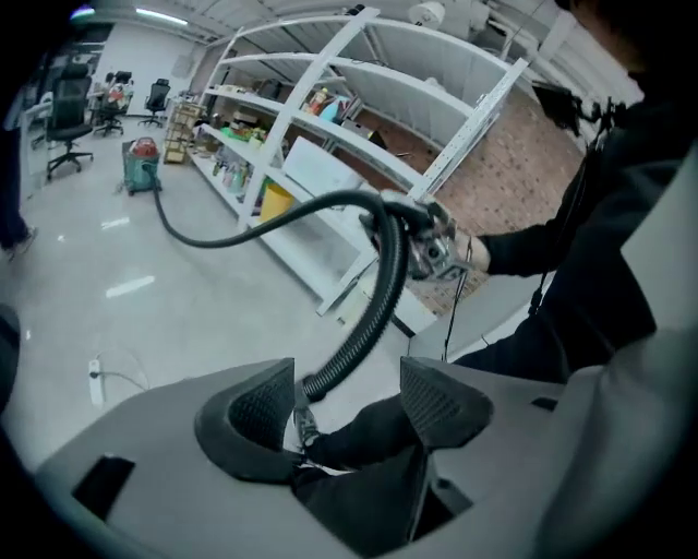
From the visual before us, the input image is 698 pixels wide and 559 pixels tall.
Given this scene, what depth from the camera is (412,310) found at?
5.172 feet

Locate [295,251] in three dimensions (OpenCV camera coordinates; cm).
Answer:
(-43.2, -20.9, 123.3)

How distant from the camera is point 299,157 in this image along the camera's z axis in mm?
861

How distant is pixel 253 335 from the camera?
2.640 ft

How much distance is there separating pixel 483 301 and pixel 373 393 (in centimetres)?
103.1

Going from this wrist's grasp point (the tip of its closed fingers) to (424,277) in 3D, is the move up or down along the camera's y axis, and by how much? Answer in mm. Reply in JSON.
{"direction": "up", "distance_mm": 55}

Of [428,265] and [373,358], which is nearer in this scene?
[428,265]

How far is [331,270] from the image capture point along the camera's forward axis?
1.35 metres

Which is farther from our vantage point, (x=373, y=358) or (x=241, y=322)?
(x=373, y=358)

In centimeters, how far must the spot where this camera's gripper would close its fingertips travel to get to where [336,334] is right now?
111.2

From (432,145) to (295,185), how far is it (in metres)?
1.10

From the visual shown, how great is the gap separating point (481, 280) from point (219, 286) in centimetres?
196.6

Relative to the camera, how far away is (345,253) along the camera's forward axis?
1.64m

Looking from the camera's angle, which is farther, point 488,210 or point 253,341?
point 488,210

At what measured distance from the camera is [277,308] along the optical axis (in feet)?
3.34

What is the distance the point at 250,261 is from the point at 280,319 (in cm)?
51.8

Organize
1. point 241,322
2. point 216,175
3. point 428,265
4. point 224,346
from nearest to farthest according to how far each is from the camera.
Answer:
point 428,265 → point 224,346 → point 241,322 → point 216,175

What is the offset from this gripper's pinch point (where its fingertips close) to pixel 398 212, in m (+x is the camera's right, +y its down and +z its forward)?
(0.051, -0.136, 0.085)

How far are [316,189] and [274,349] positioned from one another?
3.091 feet

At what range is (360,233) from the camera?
0.98 m

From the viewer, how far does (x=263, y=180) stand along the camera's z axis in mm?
1025

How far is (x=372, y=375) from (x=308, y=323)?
58.4 centimetres

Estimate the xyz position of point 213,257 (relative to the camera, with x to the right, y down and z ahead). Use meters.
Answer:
(-0.952, -0.150, 0.949)

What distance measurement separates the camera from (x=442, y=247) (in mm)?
209

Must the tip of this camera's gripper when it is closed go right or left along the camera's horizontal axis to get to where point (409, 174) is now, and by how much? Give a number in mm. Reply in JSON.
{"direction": "right", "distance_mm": 257}

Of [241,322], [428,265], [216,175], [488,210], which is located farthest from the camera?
[216,175]

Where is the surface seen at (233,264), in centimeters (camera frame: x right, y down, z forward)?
(-82.1, -9.8, 102.1)
